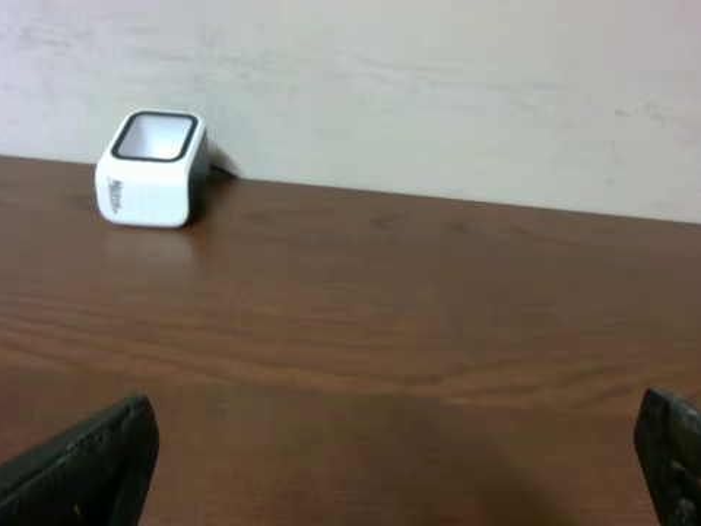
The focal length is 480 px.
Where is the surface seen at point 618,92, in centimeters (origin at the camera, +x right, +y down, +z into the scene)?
(31.8, -20.2, 53.4)

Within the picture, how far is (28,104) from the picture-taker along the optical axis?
594mm

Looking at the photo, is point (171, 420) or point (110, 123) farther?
point (110, 123)

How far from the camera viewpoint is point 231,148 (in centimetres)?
60.4

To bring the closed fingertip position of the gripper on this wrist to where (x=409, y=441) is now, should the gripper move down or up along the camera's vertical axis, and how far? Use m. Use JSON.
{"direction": "down", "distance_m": 0.076}

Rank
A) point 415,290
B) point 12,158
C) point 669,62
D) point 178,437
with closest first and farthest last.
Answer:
point 178,437 → point 415,290 → point 669,62 → point 12,158

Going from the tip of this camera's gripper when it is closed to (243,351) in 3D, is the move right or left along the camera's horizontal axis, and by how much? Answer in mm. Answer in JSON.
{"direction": "left", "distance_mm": 84}

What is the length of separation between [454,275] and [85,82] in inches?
18.99

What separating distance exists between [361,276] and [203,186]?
23.2 centimetres

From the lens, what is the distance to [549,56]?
0.52 meters

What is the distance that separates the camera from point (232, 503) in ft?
0.83

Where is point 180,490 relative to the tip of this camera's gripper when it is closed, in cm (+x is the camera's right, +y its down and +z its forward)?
(-9.7, 8.6, 16.3)

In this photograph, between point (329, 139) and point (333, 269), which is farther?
point (329, 139)

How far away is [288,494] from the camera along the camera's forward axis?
0.26m

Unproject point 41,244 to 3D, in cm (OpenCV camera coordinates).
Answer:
(-28.4, -1.7, 45.9)

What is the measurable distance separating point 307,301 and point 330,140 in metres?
0.26

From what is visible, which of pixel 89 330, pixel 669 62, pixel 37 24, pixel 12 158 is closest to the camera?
pixel 89 330

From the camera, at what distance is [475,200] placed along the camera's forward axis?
24.20 inches

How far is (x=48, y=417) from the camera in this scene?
29.6cm

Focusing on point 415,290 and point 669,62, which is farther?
point 669,62

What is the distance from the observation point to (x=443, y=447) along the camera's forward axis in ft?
0.94

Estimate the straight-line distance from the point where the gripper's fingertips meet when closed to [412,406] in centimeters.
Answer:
22.9

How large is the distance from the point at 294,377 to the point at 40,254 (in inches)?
10.92

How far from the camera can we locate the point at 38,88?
584 millimetres

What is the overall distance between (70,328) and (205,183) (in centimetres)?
25.0

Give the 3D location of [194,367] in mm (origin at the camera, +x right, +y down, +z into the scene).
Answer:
(-106, 72, 336)

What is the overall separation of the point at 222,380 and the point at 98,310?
12.9 cm
